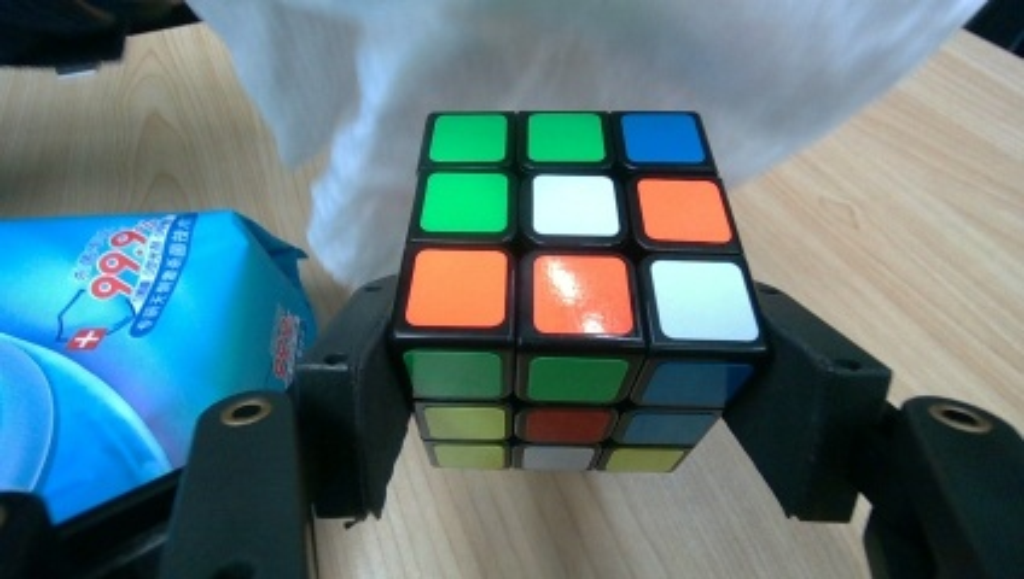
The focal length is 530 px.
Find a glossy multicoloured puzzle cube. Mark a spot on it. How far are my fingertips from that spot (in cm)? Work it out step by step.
Where the fingertips would meet: at (552, 319), depth ≈ 11.2 cm
Glossy multicoloured puzzle cube: at (578, 343), depth ≈ 6.6 cm
Forward = object depth - fingertip depth = 6.6 - 11.2 = -4.6 cm
Right of the fingertips ≈ 0.0 cm
Down from the fingertips ≈ 0.0 cm
Distance = √(forward² + right² + down²) = √((-4.6)² + 0.0² + 0.0²) = 4.6 cm
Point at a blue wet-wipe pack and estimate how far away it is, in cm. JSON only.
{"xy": [158, 314], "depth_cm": 12.8}
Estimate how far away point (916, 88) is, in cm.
29.6
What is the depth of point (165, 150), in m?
0.268
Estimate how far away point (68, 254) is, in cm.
13.5
